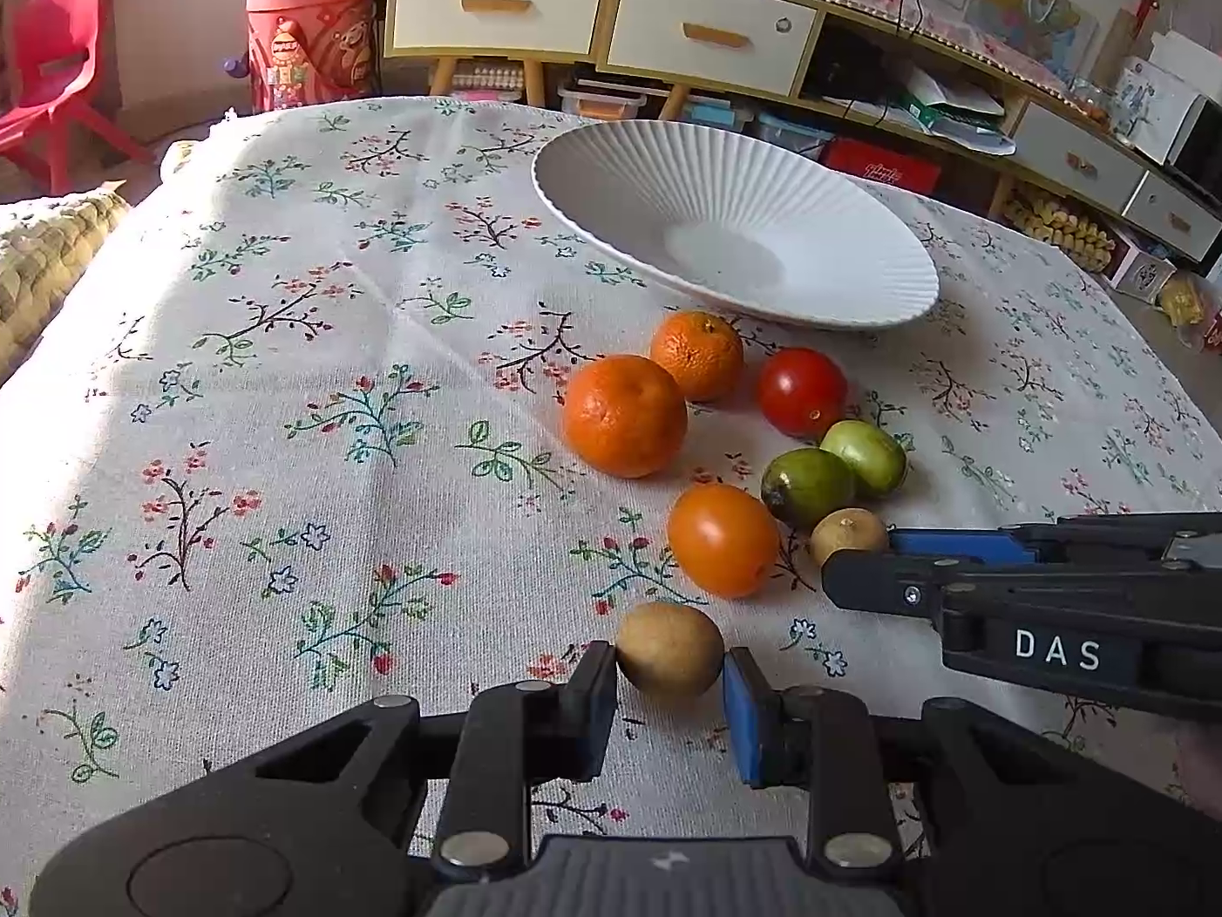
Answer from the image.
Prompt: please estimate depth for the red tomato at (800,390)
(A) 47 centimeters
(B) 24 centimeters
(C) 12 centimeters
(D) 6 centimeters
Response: (B) 24 centimeters

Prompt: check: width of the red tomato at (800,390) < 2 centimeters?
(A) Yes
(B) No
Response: (B) No

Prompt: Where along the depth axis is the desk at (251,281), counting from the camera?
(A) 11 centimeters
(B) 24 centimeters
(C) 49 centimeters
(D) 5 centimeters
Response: (B) 24 centimeters

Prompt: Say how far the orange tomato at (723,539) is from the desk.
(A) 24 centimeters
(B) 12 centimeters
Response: (A) 24 centimeters

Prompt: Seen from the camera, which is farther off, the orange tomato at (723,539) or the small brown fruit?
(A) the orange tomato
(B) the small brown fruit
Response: (A) the orange tomato

